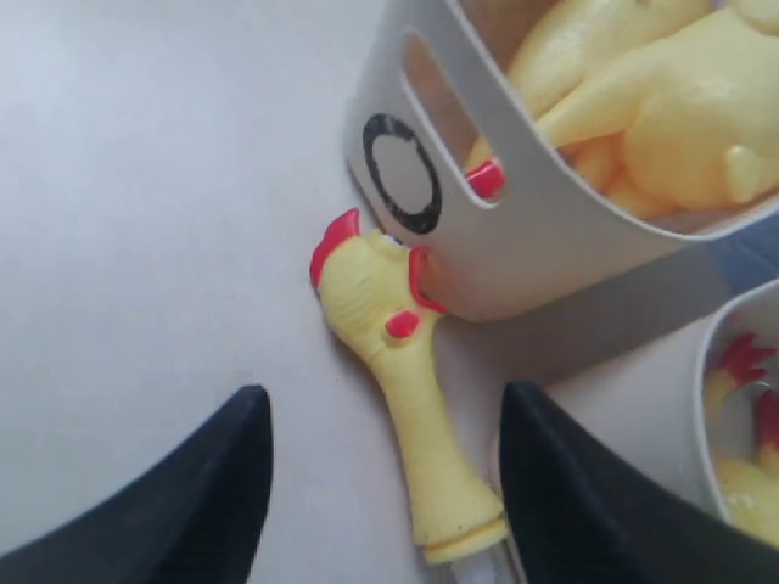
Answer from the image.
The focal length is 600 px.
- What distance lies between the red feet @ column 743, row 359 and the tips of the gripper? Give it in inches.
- 12.9 inches
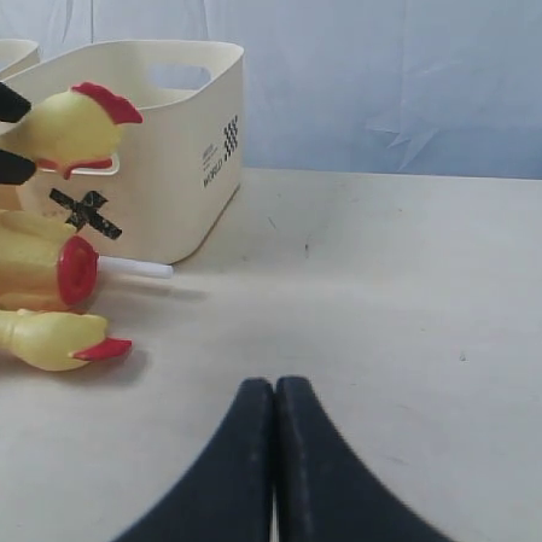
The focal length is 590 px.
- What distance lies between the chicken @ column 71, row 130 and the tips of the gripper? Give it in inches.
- 11.9 inches
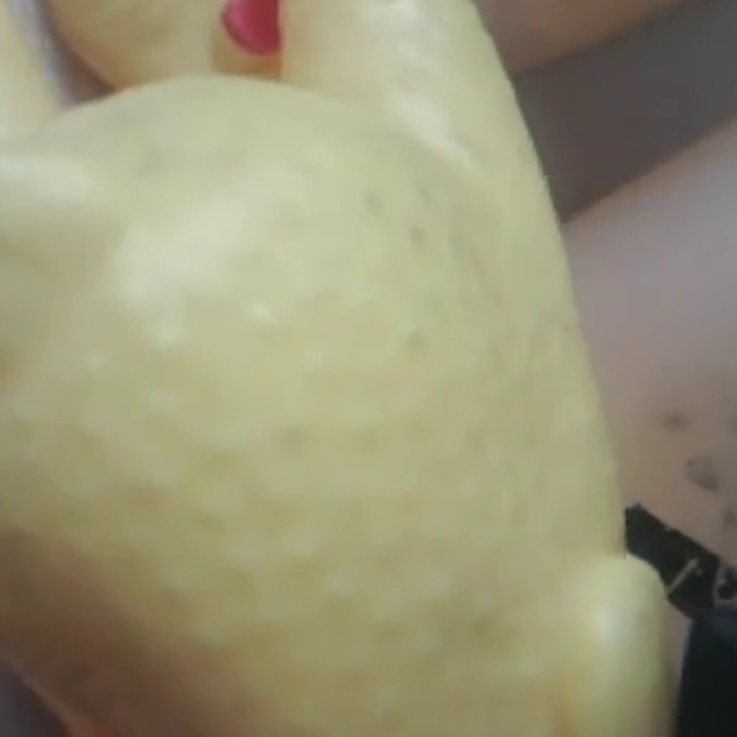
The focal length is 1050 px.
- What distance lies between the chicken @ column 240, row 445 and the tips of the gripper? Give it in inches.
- 1.7 inches
